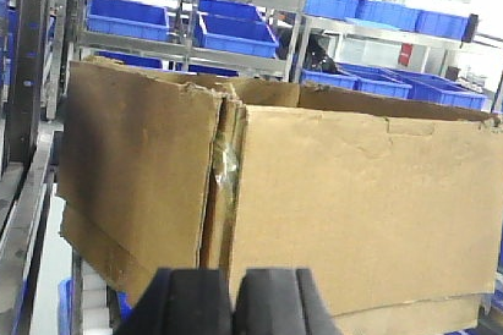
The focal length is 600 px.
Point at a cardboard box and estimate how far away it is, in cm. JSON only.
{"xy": [376, 192], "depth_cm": 47.6}
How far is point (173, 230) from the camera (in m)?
0.441
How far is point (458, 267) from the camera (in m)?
0.544
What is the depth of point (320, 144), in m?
0.435
